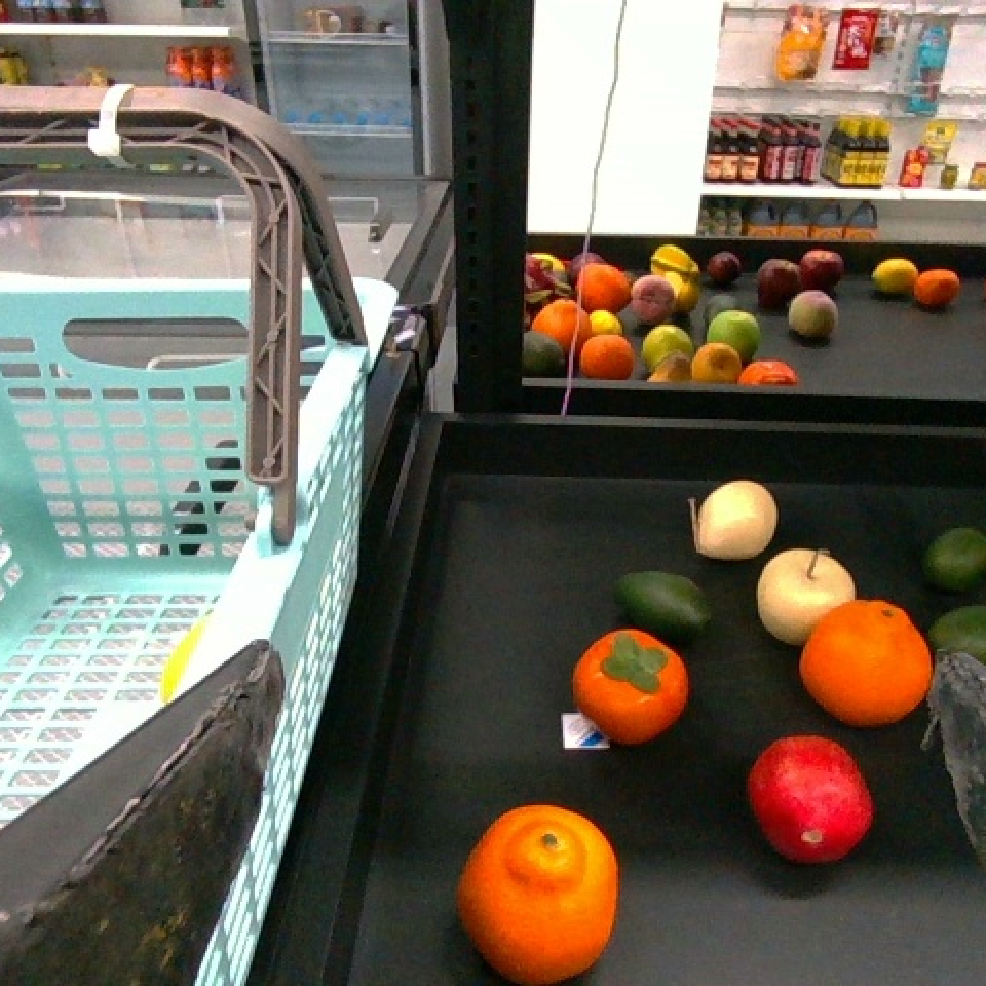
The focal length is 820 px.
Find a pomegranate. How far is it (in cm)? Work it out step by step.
Position in the image: (808, 798)
Opposite edges: (758, 825), (859, 775)
Size in pixels = √((859 - 758)² + (825 - 775)²) = 113 px
True size ≈ 7.2 cm
Distance = focal length × true size / size in pixels = 820 × 7.2 / 113 = 52.2 cm
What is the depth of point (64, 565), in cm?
52.6
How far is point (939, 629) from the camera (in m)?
0.69
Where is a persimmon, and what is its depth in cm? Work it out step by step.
Position in the image: (631, 687)
Opposite edges: (591, 645), (672, 726)
Size in pixels = √((672 - 591)² + (726 - 645)²) = 115 px
True size ≈ 8.4 cm
Distance = focal length × true size / size in pixels = 820 × 8.4 / 115 = 59.9 cm
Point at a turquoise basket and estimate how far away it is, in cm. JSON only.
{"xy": [42, 516], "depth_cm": 51.2}
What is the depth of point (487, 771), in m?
0.59
